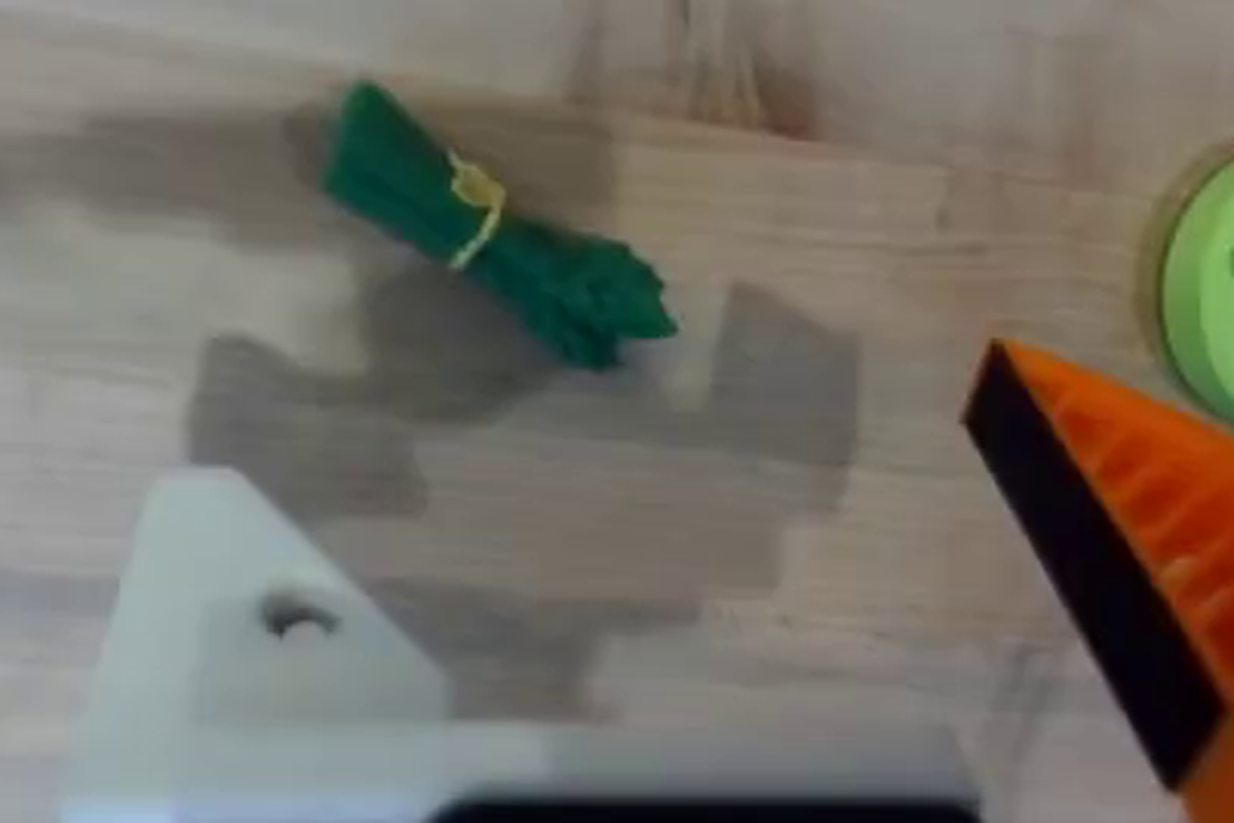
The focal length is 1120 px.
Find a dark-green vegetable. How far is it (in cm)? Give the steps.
Pixel: (495, 247)
Opposite edges: (336, 121), (647, 340)
Size in pixels = √((647 − 336)² + (340 − 121)²) = 380 px
True size ≈ 9.6 cm
Distance = focal length × true size ÷ size in pixels = 1120 × 9.6 ÷ 380 = 28.3 cm
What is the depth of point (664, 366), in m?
0.314
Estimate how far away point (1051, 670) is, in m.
0.341
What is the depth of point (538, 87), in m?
0.304
